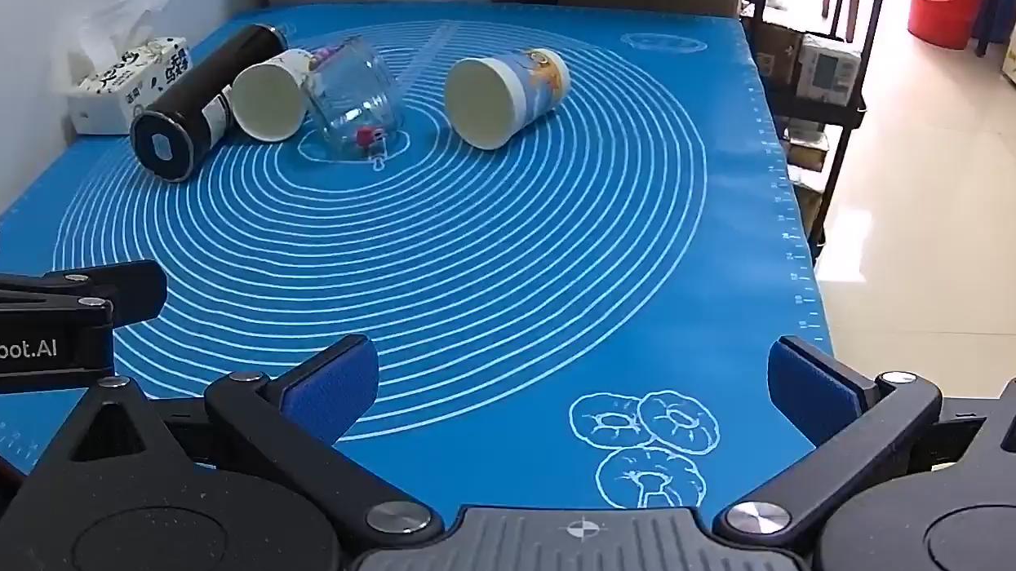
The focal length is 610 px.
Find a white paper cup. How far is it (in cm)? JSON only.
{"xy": [496, 96], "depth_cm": 43.2}
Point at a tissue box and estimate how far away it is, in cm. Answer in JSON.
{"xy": [106, 100], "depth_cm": 45.3}
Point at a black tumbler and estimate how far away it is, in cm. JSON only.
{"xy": [175, 133], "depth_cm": 39.1}
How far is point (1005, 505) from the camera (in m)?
0.05
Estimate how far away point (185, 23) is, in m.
0.65
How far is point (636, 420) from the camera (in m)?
0.27
